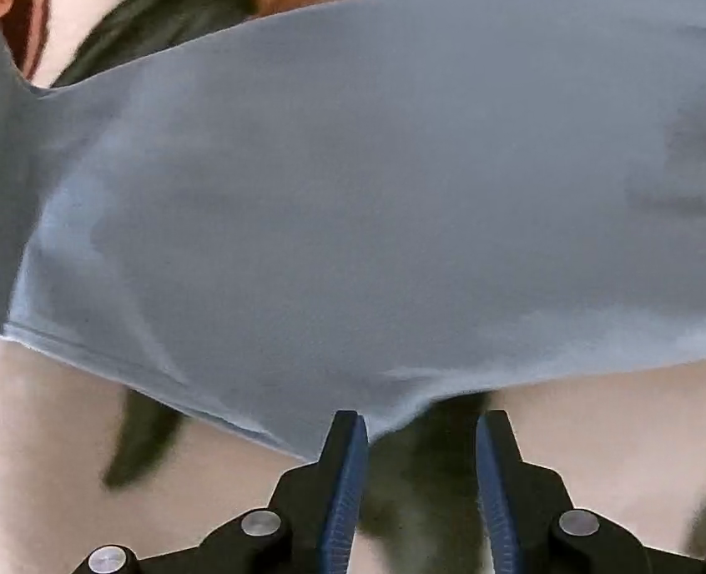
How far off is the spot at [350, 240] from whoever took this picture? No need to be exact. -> That's 0.20 meters.
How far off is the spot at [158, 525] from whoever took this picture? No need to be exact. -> That's 0.21 meters.
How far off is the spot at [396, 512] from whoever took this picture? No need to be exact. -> That's 0.18 meters.
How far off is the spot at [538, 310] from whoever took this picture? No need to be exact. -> That's 0.17 meters.
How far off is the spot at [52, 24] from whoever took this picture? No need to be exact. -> That's 0.35 meters.
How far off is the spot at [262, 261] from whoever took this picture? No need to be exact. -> That's 0.21 meters.
